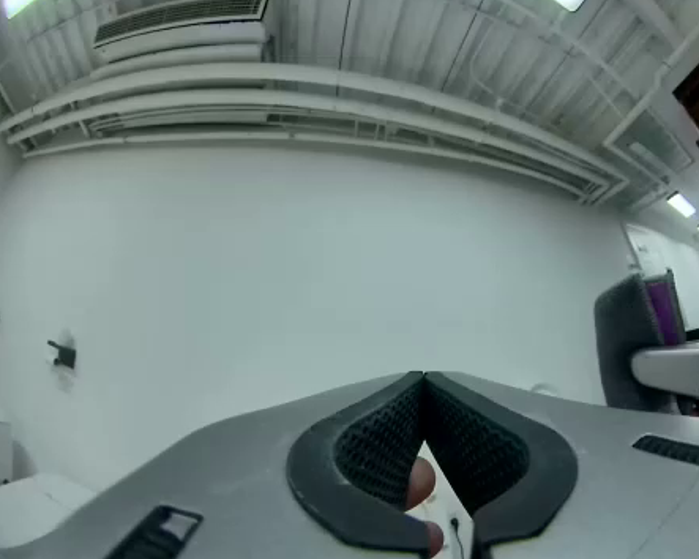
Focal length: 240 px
How far off is point [494, 48] from whoever took this picture?
[1] 5.5 feet [2] 3.0 feet [3] 10.0 feet
[2]
Point [283, 231] — depth?
[1] 2.3 feet [2] 13.9 feet [3] 7.7 feet [4] 4.2 feet
[4]
How far away does point [319, 195] sit from the point where this was shot?
[1] 4.6 feet [2] 2.5 feet
[1]
Find the depth of point [560, 357].
[1] 1.8 feet [2] 3.5 feet [3] 1.3 feet [4] 2.5 feet
[2]
If I'm looking through this camera, how far away is point [368, 341]?
[1] 3.6 feet [2] 5.3 feet
[1]
Depth estimate for point [470, 95], please.
[1] 4.1 feet [2] 6.3 feet
[1]
